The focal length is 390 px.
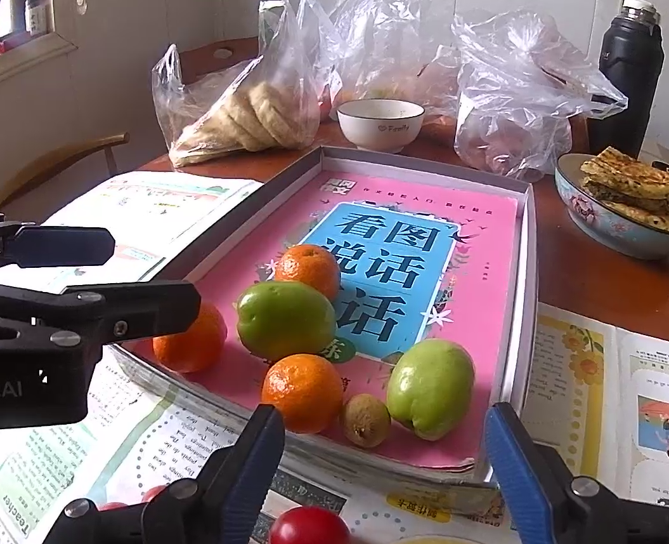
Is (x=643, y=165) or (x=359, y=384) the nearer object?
(x=359, y=384)

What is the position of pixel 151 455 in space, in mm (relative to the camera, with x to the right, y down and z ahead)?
(-102, 95, 177)

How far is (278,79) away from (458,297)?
0.399 metres

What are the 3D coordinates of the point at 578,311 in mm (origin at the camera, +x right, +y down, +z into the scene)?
(180, 27, 249)

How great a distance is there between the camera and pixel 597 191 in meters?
0.313

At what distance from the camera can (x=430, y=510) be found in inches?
5.95

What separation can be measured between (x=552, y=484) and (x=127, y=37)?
1.367m

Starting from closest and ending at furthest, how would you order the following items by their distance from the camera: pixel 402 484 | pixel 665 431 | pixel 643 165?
pixel 402 484 → pixel 665 431 → pixel 643 165

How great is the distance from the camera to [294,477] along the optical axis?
0.169 meters

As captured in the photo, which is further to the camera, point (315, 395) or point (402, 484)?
point (315, 395)

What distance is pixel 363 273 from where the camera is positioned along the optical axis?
0.905 ft

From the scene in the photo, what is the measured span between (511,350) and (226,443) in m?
0.172

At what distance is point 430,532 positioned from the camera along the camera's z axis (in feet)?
0.463

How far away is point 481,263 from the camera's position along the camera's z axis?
0.281 metres

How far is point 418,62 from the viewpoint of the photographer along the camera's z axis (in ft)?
1.564

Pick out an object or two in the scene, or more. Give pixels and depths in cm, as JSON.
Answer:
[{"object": "orange", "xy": [300, 391], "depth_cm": 16.3}, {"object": "green fruit", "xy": [428, 388], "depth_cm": 15.4}, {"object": "tray", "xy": [527, 310], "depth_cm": 20.6}]

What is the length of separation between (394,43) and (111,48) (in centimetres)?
96.1

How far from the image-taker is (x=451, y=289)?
25.8 cm
